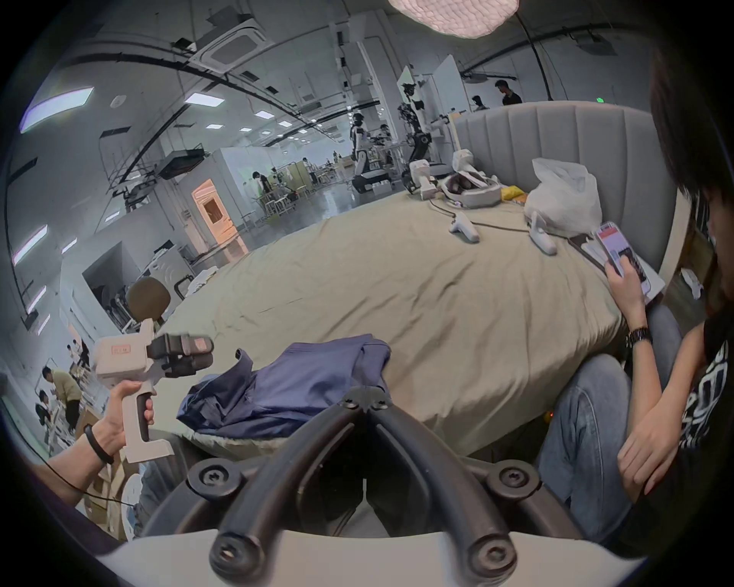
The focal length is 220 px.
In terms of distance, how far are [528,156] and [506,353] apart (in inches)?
28.77

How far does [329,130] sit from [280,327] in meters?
7.564

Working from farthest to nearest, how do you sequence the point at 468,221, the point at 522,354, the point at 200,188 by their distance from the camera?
1. the point at 200,188
2. the point at 468,221
3. the point at 522,354

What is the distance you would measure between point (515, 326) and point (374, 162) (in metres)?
4.671

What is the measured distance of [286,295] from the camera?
602 millimetres

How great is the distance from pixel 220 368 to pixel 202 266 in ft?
20.237

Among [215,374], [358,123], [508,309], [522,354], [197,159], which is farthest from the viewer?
[197,159]

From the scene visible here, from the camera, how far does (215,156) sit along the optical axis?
4.897 metres

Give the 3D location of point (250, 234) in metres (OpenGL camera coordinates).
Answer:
(-3.089, 1.571, -5.115)

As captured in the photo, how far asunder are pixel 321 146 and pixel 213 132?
3836 millimetres

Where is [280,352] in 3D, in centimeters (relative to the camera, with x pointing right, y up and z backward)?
(-17.9, -12.2, -41.6)

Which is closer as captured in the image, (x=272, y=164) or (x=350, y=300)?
(x=350, y=300)

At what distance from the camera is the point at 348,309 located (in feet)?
1.502

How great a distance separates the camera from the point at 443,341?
31.9 cm

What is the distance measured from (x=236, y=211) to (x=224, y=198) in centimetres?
63.0

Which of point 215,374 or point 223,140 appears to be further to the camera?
point 223,140

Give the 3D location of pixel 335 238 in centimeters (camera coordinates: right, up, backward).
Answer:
(-12.7, 22.3, -84.5)

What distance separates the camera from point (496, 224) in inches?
21.33

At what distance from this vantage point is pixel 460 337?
31.2 centimetres

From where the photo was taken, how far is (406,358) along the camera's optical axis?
318mm

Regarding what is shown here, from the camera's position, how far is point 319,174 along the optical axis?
6183 millimetres

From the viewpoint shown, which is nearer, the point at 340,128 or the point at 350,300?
the point at 350,300

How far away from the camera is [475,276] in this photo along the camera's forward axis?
1.337 feet
